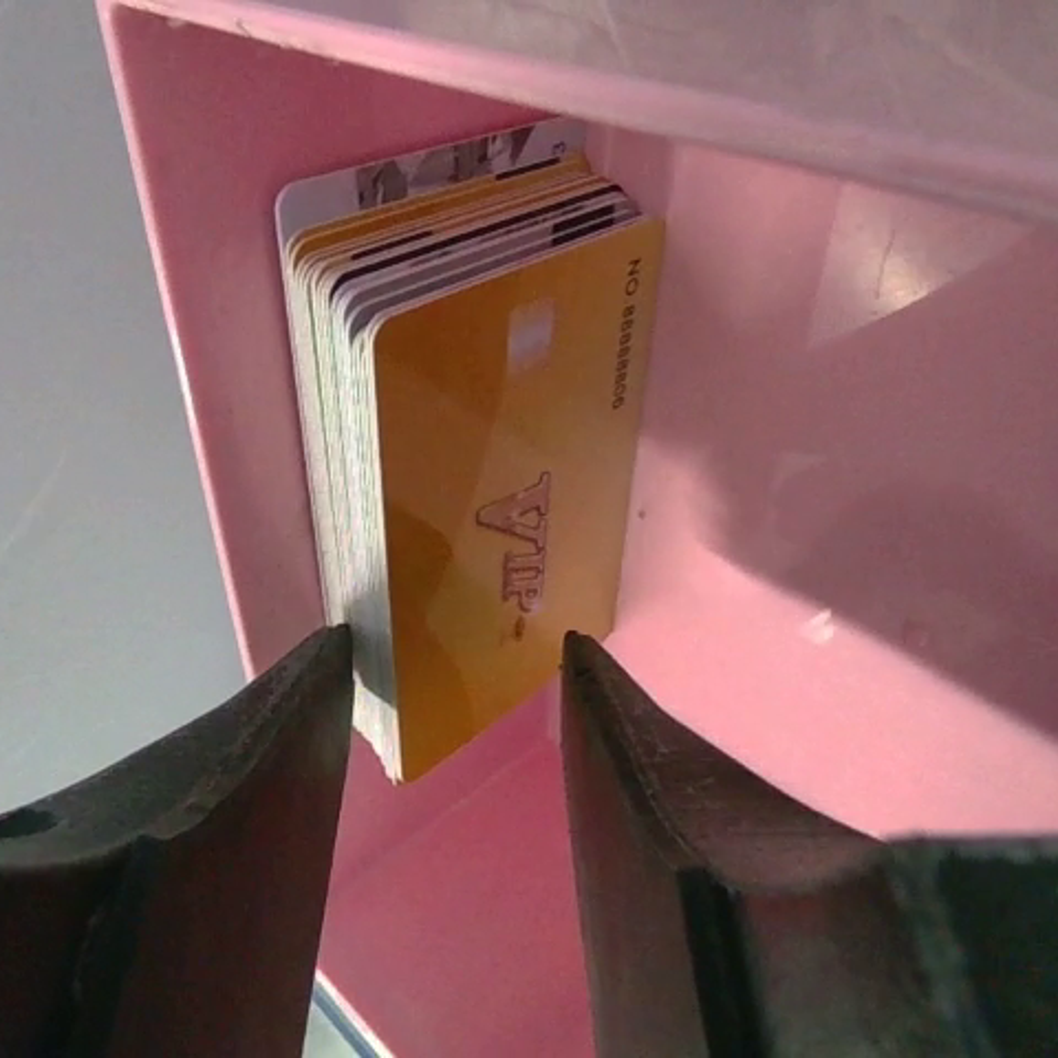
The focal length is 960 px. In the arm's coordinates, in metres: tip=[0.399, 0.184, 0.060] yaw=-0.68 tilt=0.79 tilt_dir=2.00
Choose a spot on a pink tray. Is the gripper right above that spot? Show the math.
Pink tray: at (1026, 578)
Spot straight below the gripper: (456, 646)
Error right in the image ≈ 0.065 m
Error up in the image ≈ 0.023 m
Image right, in the arm's axes = (cos(yaw), sin(yaw)) = (cos(-0.68), sin(-0.68)) = (0.778, -0.629)
Image up, in the arm's axes = (-sin(yaw), cos(yaw)) = (0.629, 0.778)
Move = error right * image right + error up * image up = 0.065 * (0.778, -0.629) + 0.023 * (0.629, 0.778) = (0.065, -0.023) m
Target = tip + move = (0.399, 0.184) + (0.065, -0.023) = (0.464, 0.161) m
Distance to move = sqrt(0.065^2 + (-0.023)^2) = 0.069 m
Lined up (within 0.02 m)? 0.069 >= 0.02, so no
